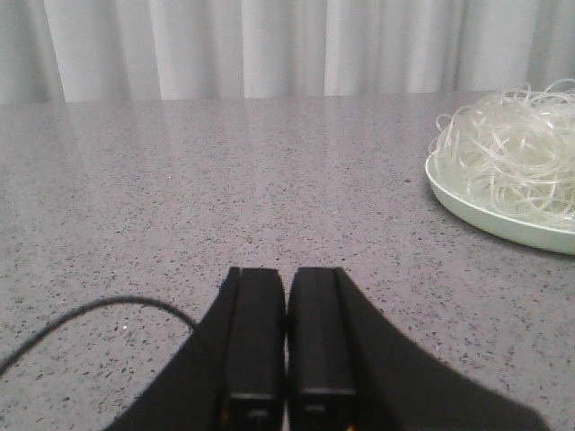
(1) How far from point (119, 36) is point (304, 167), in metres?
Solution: about 0.435m
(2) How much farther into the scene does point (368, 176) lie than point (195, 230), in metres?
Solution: about 0.078m
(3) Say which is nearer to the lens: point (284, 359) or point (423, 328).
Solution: point (284, 359)
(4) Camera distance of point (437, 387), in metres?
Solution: about 0.068m
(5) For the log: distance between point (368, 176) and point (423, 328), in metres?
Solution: about 0.191m
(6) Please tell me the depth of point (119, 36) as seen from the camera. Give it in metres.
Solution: about 0.678m
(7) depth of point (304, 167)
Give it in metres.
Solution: about 0.414m
